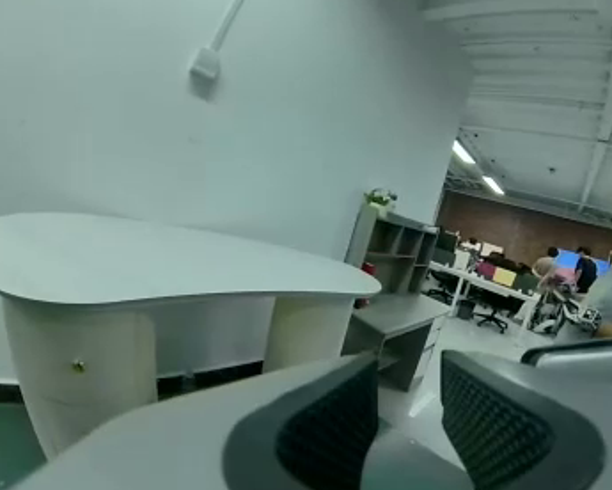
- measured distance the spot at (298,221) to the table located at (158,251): 0.72 m
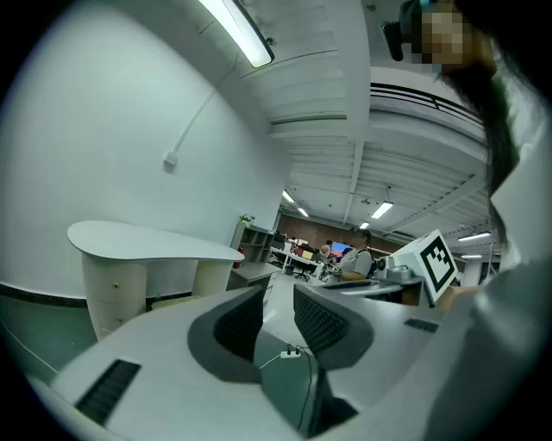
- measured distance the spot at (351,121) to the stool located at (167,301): 2.20 m
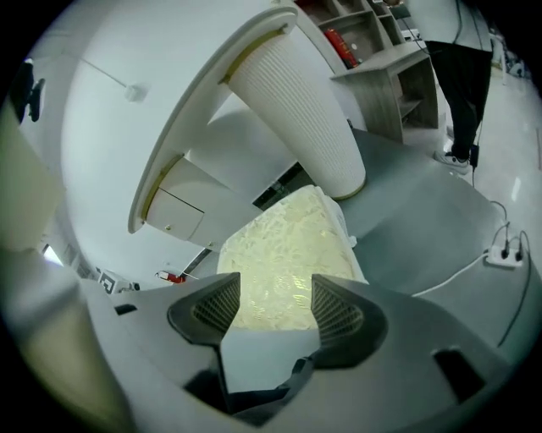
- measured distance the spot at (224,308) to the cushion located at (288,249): 0.15 m
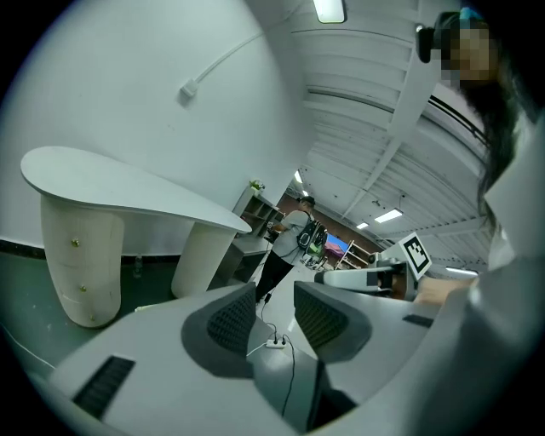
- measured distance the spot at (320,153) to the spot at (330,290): 3.02 m
